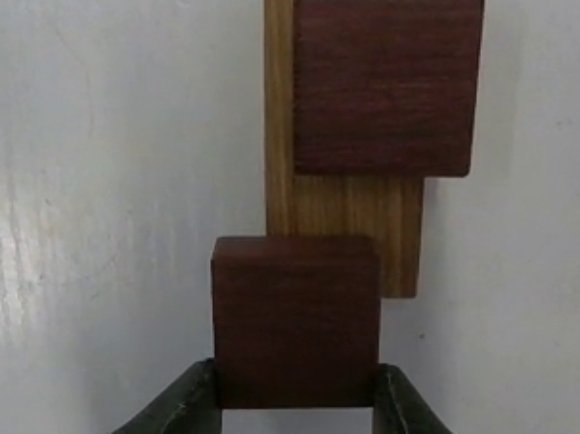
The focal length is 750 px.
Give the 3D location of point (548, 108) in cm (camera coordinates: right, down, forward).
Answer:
(5.1, -2.2, 15.0)

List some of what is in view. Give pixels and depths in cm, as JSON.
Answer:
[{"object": "light-brown plank", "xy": [347, 222], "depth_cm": 14.2}, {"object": "dark red cube", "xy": [387, 81], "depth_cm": 12.1}]

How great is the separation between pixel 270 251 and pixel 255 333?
1.5 cm

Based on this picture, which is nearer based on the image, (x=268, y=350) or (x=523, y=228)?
(x=268, y=350)

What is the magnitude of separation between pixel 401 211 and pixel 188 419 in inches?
2.23

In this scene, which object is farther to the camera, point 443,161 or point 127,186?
point 127,186

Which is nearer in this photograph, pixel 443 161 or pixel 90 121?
pixel 443 161

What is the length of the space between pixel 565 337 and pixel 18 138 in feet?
0.406

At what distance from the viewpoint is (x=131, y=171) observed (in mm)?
157

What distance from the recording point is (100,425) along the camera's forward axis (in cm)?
17.3

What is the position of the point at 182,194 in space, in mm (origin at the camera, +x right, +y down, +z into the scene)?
(-22, -4, 157)

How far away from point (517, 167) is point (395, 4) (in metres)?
0.052

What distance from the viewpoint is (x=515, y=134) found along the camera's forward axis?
5.96 inches

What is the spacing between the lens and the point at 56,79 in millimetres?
152

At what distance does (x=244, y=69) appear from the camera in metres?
0.150

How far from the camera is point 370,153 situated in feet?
0.407

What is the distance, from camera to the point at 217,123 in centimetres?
15.3

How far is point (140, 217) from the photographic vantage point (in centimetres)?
15.9
